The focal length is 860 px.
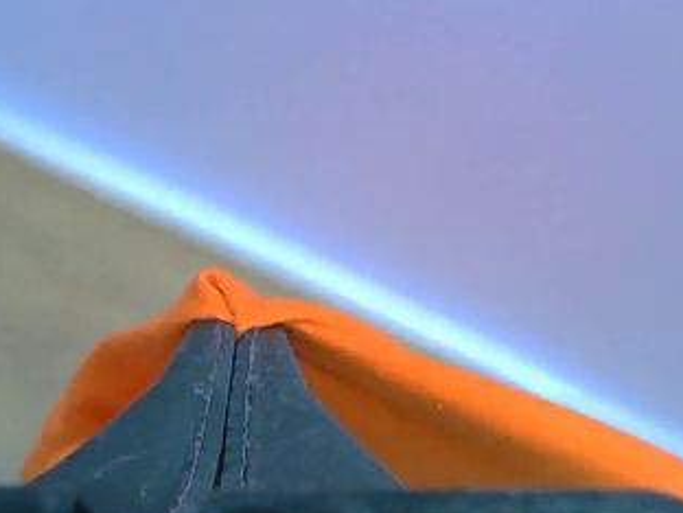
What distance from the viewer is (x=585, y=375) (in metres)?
0.744

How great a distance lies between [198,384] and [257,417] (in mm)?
14

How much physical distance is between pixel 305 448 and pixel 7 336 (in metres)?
0.553

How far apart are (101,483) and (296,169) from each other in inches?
22.09

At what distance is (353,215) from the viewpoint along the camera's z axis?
2.150 feet

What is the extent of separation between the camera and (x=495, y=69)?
0.534 meters

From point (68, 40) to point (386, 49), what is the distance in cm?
22.1

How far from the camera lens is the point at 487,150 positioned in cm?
58.3

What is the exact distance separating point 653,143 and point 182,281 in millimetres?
361

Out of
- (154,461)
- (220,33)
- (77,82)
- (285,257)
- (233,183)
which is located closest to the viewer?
(154,461)

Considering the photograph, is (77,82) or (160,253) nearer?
(77,82)

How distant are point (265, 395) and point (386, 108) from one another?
48.5cm

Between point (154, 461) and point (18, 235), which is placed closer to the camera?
point (154, 461)

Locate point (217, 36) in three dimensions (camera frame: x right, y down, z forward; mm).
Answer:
(-81, -144, 552)

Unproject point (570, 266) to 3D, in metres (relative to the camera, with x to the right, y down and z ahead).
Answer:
(0.169, 0.007, 0.651)

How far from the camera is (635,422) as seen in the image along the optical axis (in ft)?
2.567

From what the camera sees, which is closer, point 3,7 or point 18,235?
point 3,7

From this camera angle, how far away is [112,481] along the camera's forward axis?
3.01 inches

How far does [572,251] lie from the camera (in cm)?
63.8

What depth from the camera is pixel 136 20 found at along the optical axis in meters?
0.555

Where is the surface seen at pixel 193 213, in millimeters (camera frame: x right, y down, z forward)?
(-120, -35, 688)

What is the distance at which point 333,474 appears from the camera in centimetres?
8.0

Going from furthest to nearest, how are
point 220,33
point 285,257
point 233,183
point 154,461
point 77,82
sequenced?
1. point 285,257
2. point 233,183
3. point 77,82
4. point 220,33
5. point 154,461
